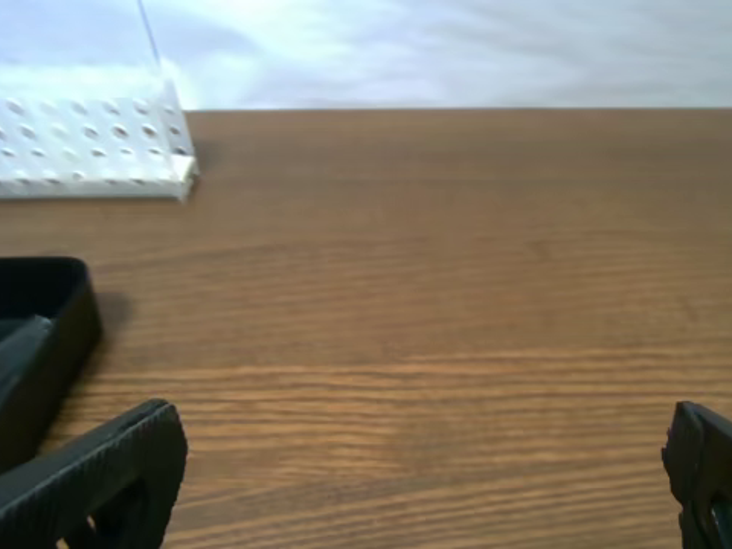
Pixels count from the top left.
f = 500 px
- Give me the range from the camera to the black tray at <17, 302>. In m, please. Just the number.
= 0.30
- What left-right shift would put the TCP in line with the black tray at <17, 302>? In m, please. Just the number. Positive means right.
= -0.26
